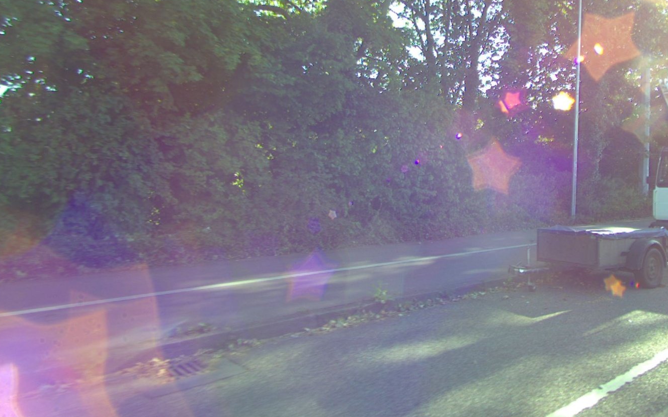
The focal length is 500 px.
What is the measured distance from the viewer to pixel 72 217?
7300 mm

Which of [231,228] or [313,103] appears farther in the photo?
[313,103]

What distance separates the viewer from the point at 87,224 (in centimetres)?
747

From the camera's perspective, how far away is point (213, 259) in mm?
8290

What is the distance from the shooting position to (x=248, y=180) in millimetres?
9566

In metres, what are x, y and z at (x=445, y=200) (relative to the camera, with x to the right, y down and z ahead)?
(3.06, -0.21, 13.49)

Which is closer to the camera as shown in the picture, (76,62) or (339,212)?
(76,62)

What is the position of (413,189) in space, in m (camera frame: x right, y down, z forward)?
(1.86, -0.44, 11.53)

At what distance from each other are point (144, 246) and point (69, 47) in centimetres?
303

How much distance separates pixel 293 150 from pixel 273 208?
1.74m

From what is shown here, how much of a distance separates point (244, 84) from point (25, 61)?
11.6 feet

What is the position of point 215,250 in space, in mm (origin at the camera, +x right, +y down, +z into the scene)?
(-1945, 658, 8436)

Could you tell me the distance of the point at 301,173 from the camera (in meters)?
9.97

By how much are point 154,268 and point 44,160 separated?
2130mm

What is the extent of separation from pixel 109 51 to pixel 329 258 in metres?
4.64

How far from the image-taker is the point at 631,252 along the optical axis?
7287 mm

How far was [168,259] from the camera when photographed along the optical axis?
786cm

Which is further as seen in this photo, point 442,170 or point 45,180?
point 442,170

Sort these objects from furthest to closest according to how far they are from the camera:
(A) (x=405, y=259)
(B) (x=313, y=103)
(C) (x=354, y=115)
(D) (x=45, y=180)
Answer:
1. (C) (x=354, y=115)
2. (B) (x=313, y=103)
3. (A) (x=405, y=259)
4. (D) (x=45, y=180)

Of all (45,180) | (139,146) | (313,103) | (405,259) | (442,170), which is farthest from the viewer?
(442,170)

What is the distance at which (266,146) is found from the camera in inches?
364

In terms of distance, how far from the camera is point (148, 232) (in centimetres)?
804

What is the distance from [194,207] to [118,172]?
1.56 metres
